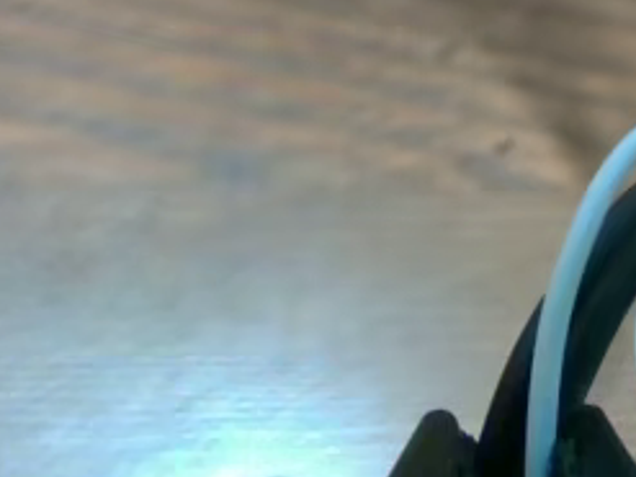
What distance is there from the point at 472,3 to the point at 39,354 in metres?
0.17

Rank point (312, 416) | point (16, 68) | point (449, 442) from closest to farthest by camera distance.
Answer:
point (449, 442), point (16, 68), point (312, 416)

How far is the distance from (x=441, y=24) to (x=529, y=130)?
46mm

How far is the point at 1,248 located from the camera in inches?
10.31

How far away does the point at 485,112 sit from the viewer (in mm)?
272

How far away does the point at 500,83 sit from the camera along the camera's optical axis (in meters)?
0.27

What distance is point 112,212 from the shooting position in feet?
0.86

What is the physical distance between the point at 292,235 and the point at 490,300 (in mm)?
69

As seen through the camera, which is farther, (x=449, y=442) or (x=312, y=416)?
(x=312, y=416)

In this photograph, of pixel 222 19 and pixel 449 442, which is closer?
pixel 449 442

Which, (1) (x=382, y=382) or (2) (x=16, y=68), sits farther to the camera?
(1) (x=382, y=382)

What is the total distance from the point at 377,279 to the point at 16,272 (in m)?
0.10

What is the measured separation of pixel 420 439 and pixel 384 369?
0.641ft

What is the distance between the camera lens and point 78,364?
0.880 feet

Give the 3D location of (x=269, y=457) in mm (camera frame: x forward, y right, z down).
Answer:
(278, -13, 68)

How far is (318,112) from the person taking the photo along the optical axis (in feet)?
0.87

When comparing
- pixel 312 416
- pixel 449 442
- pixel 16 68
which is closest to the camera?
pixel 449 442

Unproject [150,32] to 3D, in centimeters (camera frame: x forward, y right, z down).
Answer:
(25.8, -4.8, -6.1)

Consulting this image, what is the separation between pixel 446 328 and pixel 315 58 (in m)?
0.10

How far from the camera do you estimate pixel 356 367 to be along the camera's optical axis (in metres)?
0.28

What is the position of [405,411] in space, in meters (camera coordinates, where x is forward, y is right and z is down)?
(0.281, 0.029, 0.056)

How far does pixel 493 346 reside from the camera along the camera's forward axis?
0.28 m

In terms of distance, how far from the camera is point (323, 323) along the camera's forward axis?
0.27 m
